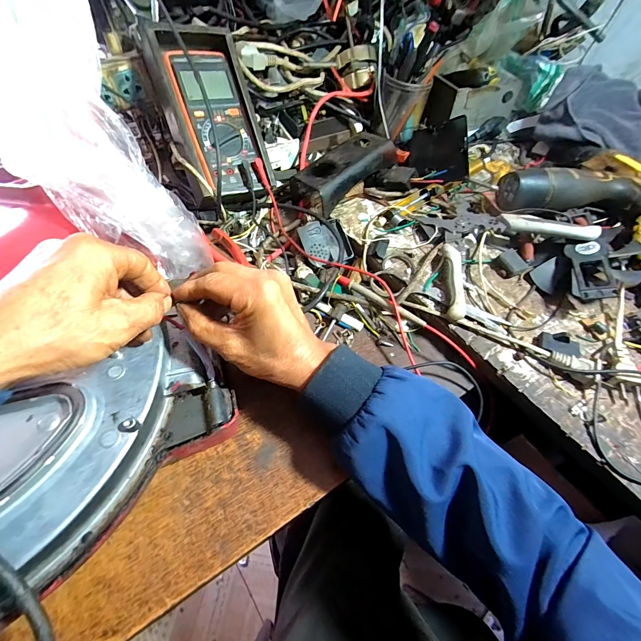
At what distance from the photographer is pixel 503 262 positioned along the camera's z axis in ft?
1.25

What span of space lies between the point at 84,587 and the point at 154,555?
1.95 inches

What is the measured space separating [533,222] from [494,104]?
31.0 centimetres

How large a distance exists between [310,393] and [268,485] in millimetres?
98

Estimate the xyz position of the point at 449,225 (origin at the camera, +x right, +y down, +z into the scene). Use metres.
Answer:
(0.162, -0.120, 0.412)

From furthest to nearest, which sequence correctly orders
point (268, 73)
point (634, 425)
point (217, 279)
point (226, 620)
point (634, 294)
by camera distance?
point (226, 620), point (268, 73), point (634, 294), point (634, 425), point (217, 279)

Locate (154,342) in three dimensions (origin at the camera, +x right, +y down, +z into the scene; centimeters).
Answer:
(-14.3, 1.9, 28.4)

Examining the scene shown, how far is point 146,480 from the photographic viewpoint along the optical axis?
0.25m

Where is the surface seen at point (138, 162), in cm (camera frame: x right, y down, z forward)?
(-17.8, -15.4, 32.1)

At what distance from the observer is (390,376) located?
26.8 cm

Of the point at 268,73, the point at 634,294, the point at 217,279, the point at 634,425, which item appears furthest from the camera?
the point at 268,73

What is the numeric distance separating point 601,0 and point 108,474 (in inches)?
34.32

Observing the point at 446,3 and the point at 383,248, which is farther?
the point at 446,3

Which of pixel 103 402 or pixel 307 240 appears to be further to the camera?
pixel 307 240

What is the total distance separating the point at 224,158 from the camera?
43.1 centimetres

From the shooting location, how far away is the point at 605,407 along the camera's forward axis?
0.982 ft

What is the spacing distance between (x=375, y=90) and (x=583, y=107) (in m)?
0.31

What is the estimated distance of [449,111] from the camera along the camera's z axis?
0.54 metres

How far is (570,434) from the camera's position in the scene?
0.29m

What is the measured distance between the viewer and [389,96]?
537 mm

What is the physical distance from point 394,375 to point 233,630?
0.97 meters

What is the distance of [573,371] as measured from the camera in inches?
12.02

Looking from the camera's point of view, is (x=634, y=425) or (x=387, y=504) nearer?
(x=387, y=504)
